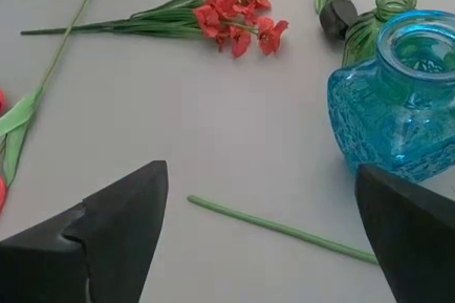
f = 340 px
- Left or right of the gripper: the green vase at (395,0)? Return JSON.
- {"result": "right"}
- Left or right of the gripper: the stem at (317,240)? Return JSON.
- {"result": "right"}
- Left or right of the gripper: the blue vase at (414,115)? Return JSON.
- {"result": "right"}
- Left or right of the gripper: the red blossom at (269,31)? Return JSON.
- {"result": "right"}
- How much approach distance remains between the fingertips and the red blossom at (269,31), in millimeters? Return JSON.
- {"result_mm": 239}
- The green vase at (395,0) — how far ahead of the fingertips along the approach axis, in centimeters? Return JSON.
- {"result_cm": 15.8}
